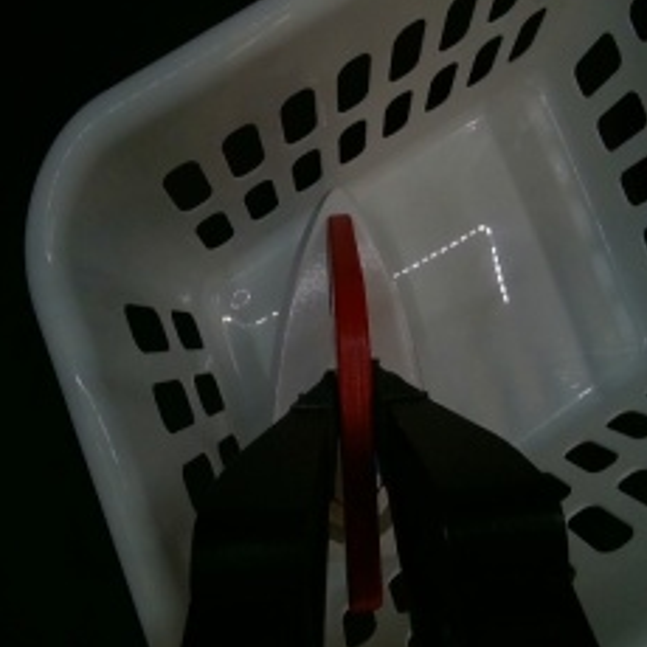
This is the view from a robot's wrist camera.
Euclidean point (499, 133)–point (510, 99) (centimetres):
1.8
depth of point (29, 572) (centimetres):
25.3
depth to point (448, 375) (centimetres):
25.4
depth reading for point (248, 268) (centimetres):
25.2
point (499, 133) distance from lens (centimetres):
26.1
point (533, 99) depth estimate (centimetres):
26.2
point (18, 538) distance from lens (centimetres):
25.4
